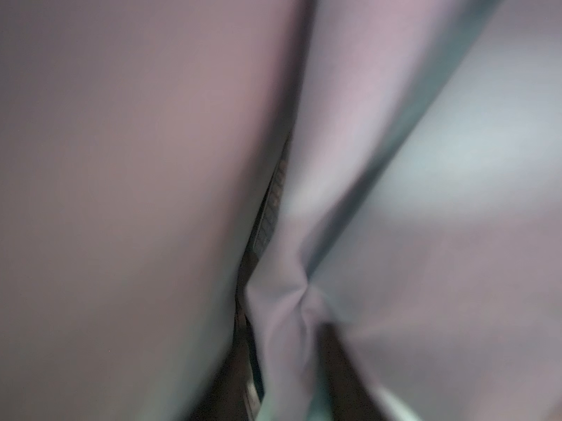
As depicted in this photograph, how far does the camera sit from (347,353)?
0.07 meters

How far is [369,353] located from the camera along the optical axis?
0.354 feet

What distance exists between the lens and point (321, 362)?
0.07 meters

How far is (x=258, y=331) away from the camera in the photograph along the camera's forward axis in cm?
8.1

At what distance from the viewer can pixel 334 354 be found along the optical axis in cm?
7.3

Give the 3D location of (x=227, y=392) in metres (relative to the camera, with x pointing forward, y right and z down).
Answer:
(0.070, -0.015, 0.049)

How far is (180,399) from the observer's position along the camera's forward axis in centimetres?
13.6

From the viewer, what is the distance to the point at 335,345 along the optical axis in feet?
0.24

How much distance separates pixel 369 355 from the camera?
10.8cm

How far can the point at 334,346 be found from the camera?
7.4cm
